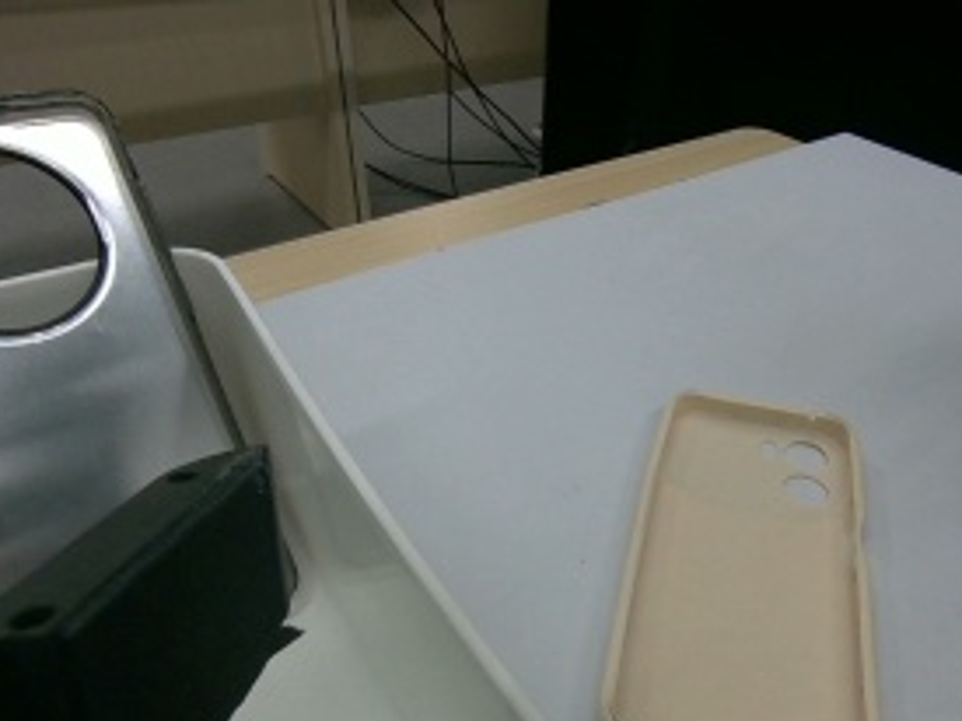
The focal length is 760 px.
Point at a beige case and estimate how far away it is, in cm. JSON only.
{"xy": [746, 607], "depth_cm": 26.0}
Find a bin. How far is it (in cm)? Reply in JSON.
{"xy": [362, 488], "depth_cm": 16.1}
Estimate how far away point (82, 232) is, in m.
1.837
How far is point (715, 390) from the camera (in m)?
0.357
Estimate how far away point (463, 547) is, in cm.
27.4
